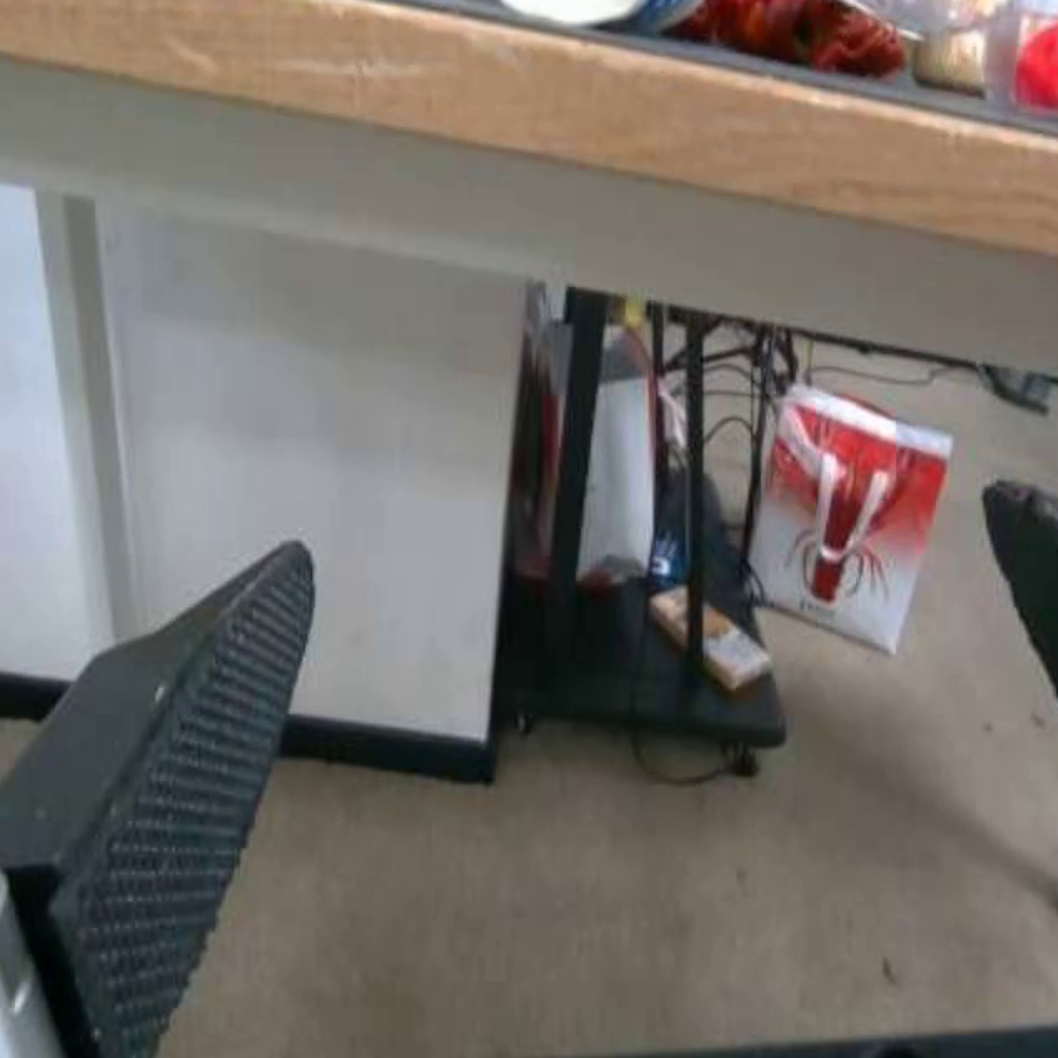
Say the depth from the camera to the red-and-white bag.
~4.6 feet
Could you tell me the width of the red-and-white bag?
~0.9 feet
